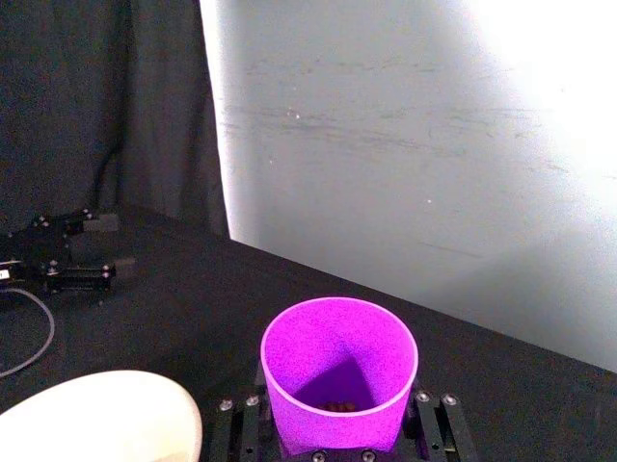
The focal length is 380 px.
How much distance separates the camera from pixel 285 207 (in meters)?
0.968

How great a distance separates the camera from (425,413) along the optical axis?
0.133 m

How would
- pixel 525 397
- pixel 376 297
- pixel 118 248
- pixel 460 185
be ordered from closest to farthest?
pixel 525 397, pixel 376 297, pixel 118 248, pixel 460 185

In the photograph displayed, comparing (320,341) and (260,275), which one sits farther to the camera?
(260,275)

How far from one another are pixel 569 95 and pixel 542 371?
41.8 centimetres

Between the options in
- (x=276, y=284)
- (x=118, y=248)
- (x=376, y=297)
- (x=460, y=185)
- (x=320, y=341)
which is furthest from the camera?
(x=460, y=185)

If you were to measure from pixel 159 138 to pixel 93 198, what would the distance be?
8.07 inches

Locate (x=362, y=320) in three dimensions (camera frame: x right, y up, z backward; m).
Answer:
(0.023, -0.036, -0.156)

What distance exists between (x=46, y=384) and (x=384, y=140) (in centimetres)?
64.9

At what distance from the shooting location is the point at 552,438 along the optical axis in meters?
0.302

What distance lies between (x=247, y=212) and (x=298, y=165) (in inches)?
9.49

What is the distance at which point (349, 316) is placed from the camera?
15.7 cm

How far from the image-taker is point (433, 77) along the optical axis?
2.164ft

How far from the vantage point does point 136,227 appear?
719 millimetres

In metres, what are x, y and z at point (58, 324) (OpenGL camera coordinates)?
(-0.293, -0.110, -0.441)

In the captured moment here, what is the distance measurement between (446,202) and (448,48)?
267 mm

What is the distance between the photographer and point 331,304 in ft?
0.511

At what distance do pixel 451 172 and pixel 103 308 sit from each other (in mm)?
599

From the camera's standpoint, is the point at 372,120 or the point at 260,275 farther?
the point at 372,120

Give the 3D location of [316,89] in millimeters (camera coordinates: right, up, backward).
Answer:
(19, 302, -807)

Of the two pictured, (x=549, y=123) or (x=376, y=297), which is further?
(x=549, y=123)

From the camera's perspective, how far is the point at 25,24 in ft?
2.200

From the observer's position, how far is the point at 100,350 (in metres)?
0.400
